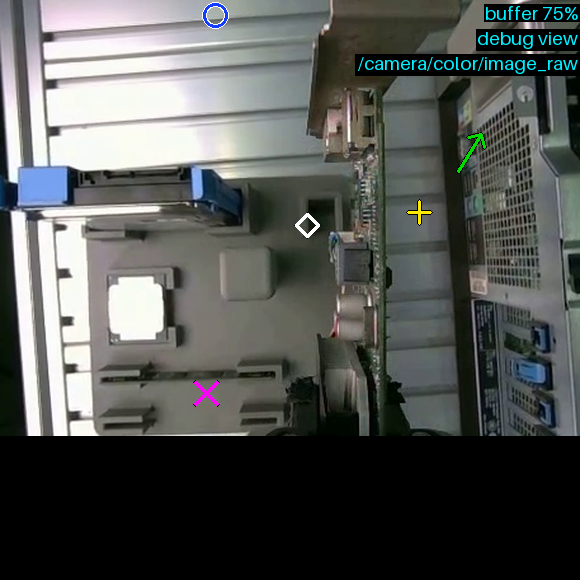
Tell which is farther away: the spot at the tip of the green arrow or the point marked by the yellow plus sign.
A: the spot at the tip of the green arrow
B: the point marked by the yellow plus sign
B
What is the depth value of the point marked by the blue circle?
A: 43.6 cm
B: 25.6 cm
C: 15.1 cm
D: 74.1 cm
A
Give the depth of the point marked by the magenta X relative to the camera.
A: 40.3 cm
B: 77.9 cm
A
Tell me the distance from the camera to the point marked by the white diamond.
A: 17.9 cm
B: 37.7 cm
B
